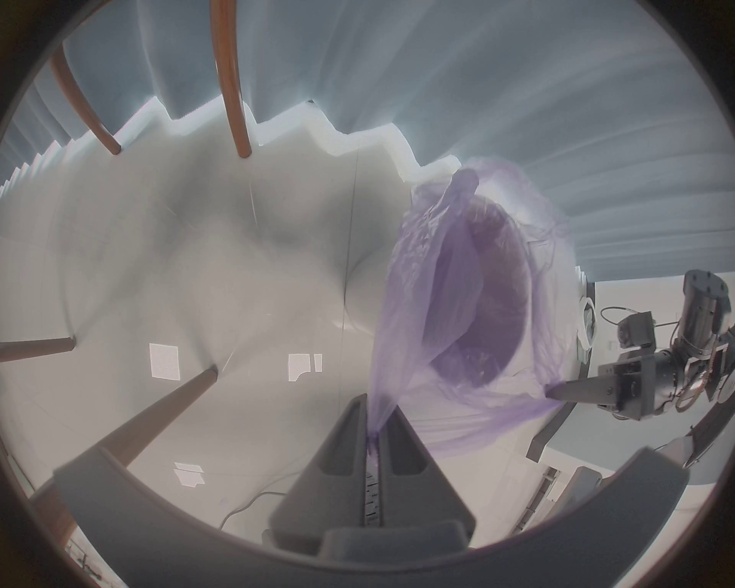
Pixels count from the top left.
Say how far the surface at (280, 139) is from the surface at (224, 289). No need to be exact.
around 13 inches
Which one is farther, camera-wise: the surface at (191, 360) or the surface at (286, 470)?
the surface at (286, 470)
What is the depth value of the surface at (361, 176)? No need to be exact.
around 16 inches
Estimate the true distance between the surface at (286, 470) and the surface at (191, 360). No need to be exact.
around 12 inches
